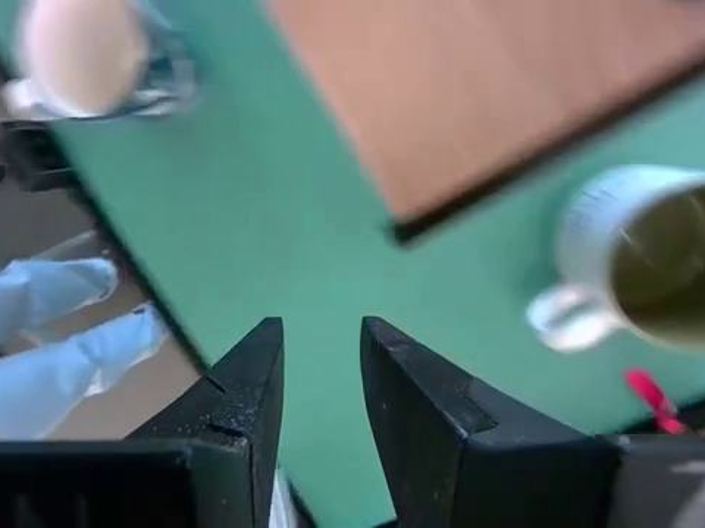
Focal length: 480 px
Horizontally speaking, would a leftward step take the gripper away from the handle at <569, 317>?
Yes.
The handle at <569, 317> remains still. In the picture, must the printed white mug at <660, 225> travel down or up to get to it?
Down.
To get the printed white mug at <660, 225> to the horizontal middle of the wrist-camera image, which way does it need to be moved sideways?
Left.
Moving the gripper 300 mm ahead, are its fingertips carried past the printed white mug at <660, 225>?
Yes.
